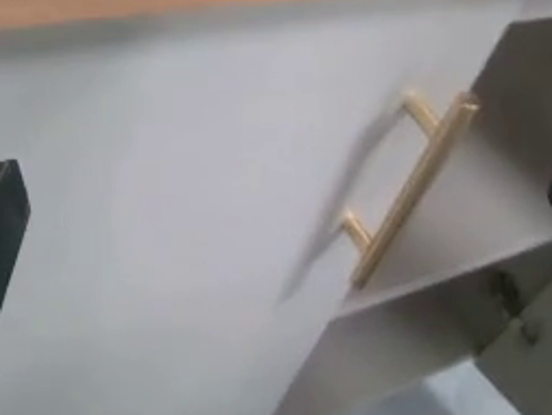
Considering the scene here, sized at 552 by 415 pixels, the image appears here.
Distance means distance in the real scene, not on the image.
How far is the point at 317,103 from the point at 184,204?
71 mm

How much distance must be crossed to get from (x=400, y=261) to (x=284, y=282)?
0.704 ft

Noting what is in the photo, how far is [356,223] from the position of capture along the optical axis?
0.408 m

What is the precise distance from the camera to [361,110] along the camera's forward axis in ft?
1.039

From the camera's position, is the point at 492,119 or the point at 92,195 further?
the point at 492,119

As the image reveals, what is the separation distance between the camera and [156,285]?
0.355m

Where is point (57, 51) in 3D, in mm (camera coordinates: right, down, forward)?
(-63, -45, 201)

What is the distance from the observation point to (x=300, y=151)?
31.9 centimetres

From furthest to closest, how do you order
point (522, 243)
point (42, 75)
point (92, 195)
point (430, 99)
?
point (522, 243) > point (430, 99) > point (92, 195) > point (42, 75)

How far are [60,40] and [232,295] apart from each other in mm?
235

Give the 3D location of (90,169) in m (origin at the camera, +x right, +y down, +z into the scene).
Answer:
(-0.067, -0.014, 0.253)

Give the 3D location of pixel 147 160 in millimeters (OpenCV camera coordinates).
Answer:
(-49, -18, 267)

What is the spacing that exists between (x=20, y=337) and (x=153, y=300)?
6.9cm

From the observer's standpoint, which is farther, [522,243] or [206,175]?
[522,243]

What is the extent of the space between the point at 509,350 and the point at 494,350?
0.023 m

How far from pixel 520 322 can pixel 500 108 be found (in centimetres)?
25.3

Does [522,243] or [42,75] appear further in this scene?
[522,243]

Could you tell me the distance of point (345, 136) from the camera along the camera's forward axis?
32.9 centimetres

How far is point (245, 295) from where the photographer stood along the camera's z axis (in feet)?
1.377

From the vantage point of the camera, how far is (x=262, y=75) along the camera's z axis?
259mm

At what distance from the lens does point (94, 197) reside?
0.888ft

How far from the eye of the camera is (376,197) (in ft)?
1.327

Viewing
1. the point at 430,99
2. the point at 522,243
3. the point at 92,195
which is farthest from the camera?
the point at 522,243
